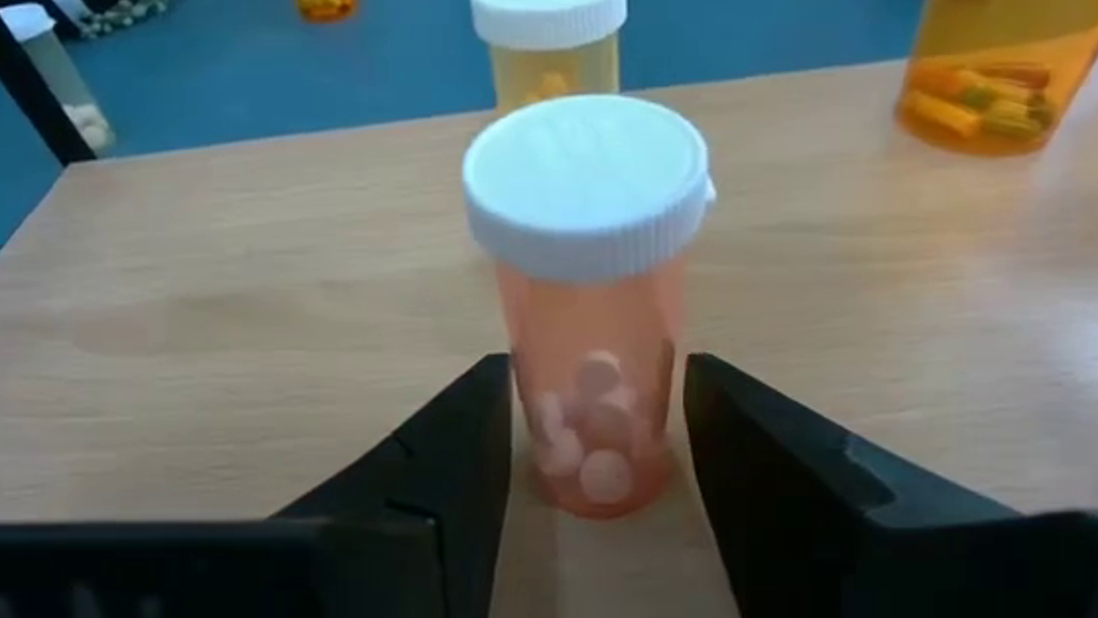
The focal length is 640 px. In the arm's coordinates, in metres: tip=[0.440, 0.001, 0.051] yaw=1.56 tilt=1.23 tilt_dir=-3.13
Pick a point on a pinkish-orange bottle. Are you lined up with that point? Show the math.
Pinkish-orange bottle: at (587, 304)
Where the gripper would land, going straight down: (615, 387)
Gap right in the picture ≈ -0.004 m
Gap up in the picture ≈ -0.022 m (as if seen from straight overhead; perspective puts the point's pixel above the landing spot)
Picture right, in the arm's axes = (cos(yaw), sin(yaw)) = (cos(1.56), sin(1.56)) = (0.011, 1.000)
Picture up, in the arm's axes = (-sin(yaw), cos(yaw)) = (-1.000, 0.011)
Move = gap right × picture right + gap up × picture up = -0.004 × (0.011, 1.000) + (-0.022) × (-1.000, 0.011) = (0.022, -0.004) m
Target = tip + move = (0.440, 0.001) + (0.022, -0.004) = (0.462, -0.003) m
Distance to move = √(0.022² + (-0.004)²) = 0.022 m
Lined up (within 0.02 m)? 0.022 ≥ 0.02, so no
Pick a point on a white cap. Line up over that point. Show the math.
White cap: at (587, 170)
Where the gripper would land, going straight down: (615, 387)
Gap right in the picture ≈ -0.003 m
Gap up in the picture ≈ -0.015 m (as if seen from straight overhead; perspective puts the point's pixel above the landing spot)
Picture right, in the arm's axes = (cos(yaw), sin(yaw)) = (cos(1.56), sin(1.56)) = (0.011, 1.000)
Picture up, in the arm's axes = (-sin(yaw), cos(yaw)) = (-1.000, 0.011)
Move = gap right × picture right + gap up × picture up = -0.003 × (0.011, 1.000) + (-0.015) × (-1.000, 0.011) = (0.015, -0.003) m
Target = tip + move = (0.440, 0.001) + (0.015, -0.003) = (0.455, -0.002) m
Distance to move = √(0.015² + (-0.003)²) = 0.015 m
Lined up already (within 0.02 m)? 0.015 < 0.02, so yes
